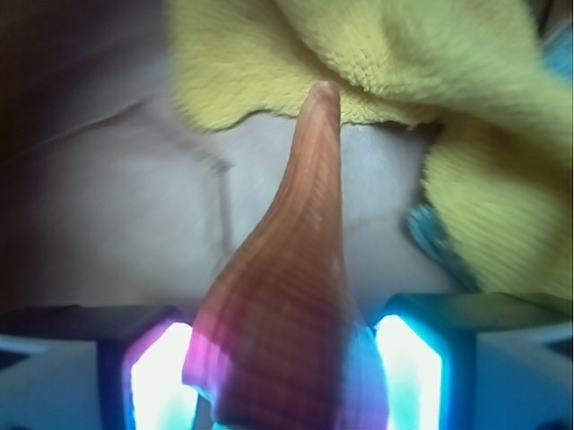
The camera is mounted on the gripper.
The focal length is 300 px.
If I'm looking through this camera, how far away is pixel x=74, y=258?
1) 10 centimeters 2) 61 centimeters 3) 33 centimeters 4) 18 centimeters
=> 1)
the depth at pixel x=120, y=187?
1) 26 centimeters 2) 16 centimeters 3) 9 centimeters
=> 3)
Estimate how far from the lens pixel x=457, y=198 is.
1) 4 centimeters 2) 8 centimeters
=> 2)
If you stretched a string from pixel x=254, y=118 straight to pixel x=457, y=198, how long would it be?
1) 2 centimeters 2) 6 centimeters 3) 4 centimeters 4) 11 centimeters
=> 2)
How far are pixel x=74, y=258 and pixel x=447, y=143 from each other?
1) 3 centimeters 2) 12 centimeters 3) 6 centimeters
=> 2)
